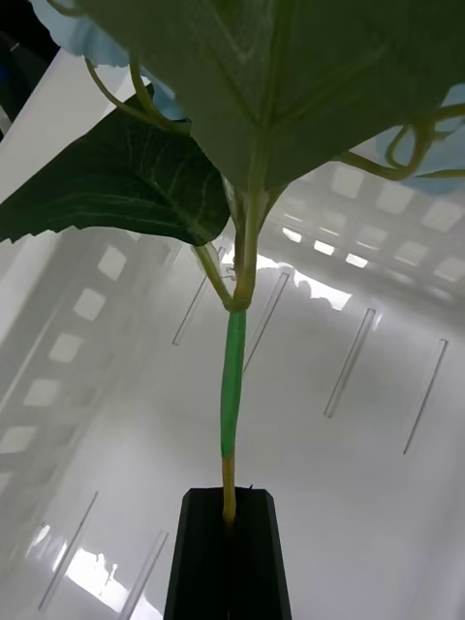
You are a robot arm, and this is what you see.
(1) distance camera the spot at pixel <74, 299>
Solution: About 187 millimetres.
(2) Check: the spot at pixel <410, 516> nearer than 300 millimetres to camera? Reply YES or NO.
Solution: YES.
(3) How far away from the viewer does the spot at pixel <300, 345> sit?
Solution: About 247 millimetres.
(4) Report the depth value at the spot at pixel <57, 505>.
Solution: About 240 millimetres.
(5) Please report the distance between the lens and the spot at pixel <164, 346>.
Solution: About 256 millimetres.
